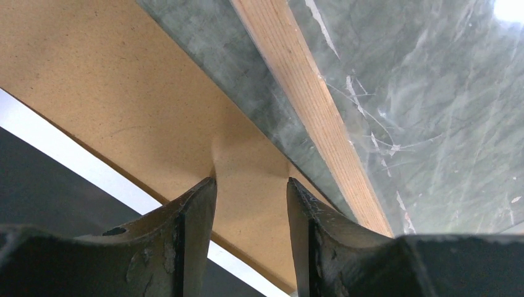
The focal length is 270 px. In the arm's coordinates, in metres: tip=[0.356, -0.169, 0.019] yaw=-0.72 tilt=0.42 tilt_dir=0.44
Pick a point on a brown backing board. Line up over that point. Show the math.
Brown backing board: at (95, 67)
Going straight down, the gripper lands at: (248, 173)
Gap right in the picture ≈ -0.065 m
Gap up in the picture ≈ 0.064 m
Picture right, in the arm's axes = (cos(yaw), sin(yaw)) = (cos(-0.72), sin(-0.72)) = (0.752, -0.659)
Picture up, in the arm's axes = (-sin(yaw), cos(yaw)) = (0.659, 0.752)
Move = gap right × picture right + gap up × picture up = -0.065 × (0.752, -0.659) + 0.064 × (0.659, 0.752) = (-0.007, 0.091) m
Goal = tip + move = (0.356, -0.169) + (-0.007, 0.091) = (0.349, -0.078) m
Distance to move = √((-0.007)² + 0.091²) = 0.091 m
Lined up before moving (within 0.02 m)? 0.091 ≥ 0.02, so no
